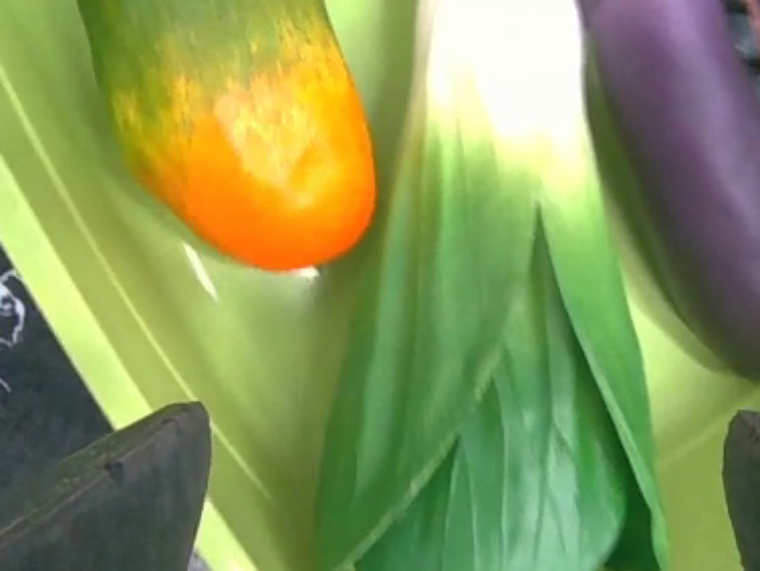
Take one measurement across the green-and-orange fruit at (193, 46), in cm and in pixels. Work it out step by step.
True span ≈ 5.8 cm
Opposite edges: (97, 79), (323, 4)
Span in pixels = √((323 − 97)² + (79 − 4)²) = 238 px
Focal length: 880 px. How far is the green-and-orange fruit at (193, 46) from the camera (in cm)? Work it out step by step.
Depth = focal length × true span ÷ span in pixels = 880 × 5.8 ÷ 238 = 21.4 cm
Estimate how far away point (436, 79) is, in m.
0.24
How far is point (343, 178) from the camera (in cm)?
22.4
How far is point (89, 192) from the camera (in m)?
0.23
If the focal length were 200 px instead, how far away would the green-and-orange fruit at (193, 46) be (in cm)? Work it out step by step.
Depth = focal length × true span ÷ span in pixels = 200 × 5.8 ÷ 238 = 4.9 cm
